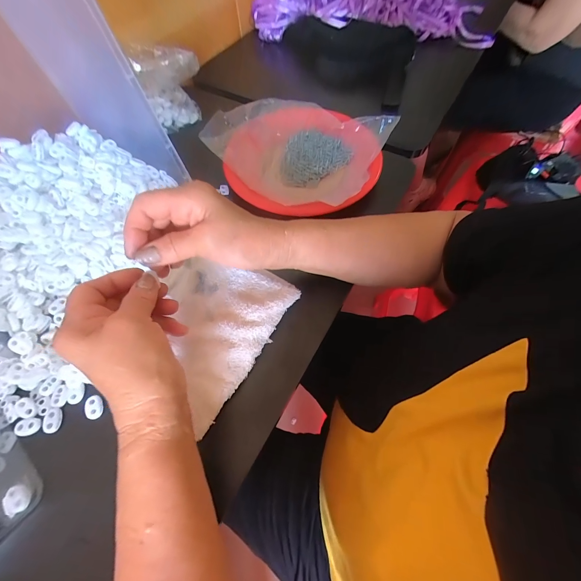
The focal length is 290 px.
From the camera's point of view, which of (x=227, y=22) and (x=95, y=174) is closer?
(x=95, y=174)

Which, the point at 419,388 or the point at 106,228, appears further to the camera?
the point at 419,388

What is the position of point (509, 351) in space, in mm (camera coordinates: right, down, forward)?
(155, 43, 202)

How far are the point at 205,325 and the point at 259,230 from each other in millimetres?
131

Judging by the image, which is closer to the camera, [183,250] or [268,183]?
[183,250]

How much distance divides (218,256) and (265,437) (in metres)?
0.177

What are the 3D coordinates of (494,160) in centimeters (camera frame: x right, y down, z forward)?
(55.8, -35.4, 78.1)

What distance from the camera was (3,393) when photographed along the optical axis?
0.294 m

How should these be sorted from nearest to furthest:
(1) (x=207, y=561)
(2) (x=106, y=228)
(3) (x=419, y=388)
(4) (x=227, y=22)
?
(1) (x=207, y=561) → (2) (x=106, y=228) → (3) (x=419, y=388) → (4) (x=227, y=22)

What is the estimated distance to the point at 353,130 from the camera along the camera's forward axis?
1.498ft

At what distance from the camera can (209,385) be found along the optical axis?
28.2 centimetres

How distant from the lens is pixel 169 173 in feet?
1.329

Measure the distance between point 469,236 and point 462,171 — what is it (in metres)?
1.057

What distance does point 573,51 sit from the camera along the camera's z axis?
2.507 ft

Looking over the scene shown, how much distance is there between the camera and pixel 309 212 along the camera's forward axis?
0.377 meters

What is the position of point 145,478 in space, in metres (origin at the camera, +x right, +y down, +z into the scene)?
(-0.090, 0.117, 0.178)

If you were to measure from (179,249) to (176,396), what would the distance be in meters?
0.114

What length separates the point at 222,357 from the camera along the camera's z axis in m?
0.290

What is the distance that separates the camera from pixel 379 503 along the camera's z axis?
0.219 m

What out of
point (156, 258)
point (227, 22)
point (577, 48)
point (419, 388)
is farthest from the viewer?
point (577, 48)

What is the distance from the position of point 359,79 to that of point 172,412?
2.244ft

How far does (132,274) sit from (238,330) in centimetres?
11.2

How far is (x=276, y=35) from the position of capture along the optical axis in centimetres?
63.2
